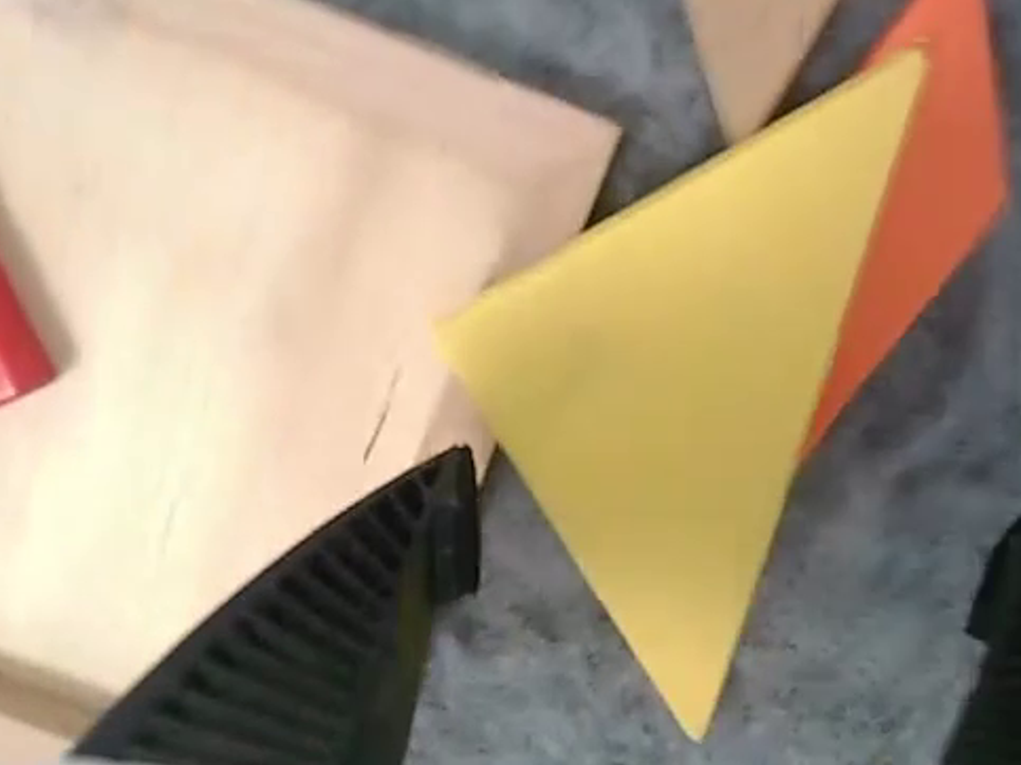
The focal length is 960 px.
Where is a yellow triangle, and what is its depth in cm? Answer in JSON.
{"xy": [643, 370], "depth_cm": 12.4}
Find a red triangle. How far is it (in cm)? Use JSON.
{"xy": [948, 191], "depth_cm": 12.6}
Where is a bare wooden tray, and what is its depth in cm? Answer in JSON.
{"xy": [239, 191], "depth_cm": 13.6}
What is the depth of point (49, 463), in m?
0.145
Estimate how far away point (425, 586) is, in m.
0.107
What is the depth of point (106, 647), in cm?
15.0
